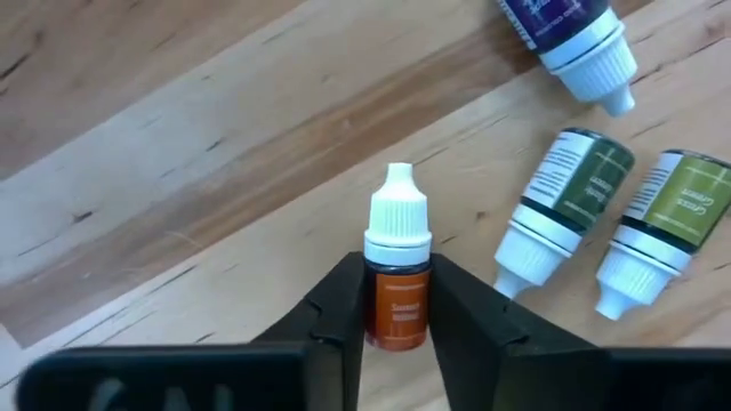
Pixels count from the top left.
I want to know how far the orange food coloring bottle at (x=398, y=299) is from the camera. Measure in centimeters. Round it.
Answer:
9 centimeters
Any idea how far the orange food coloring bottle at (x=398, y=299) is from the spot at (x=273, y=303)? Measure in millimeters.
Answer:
43 millimeters
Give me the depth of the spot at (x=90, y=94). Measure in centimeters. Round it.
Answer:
10 centimeters
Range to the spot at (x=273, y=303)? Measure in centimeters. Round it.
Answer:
11 centimeters
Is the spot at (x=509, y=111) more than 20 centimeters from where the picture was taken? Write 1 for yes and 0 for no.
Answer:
0
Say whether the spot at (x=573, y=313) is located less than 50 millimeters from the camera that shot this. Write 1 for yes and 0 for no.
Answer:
0
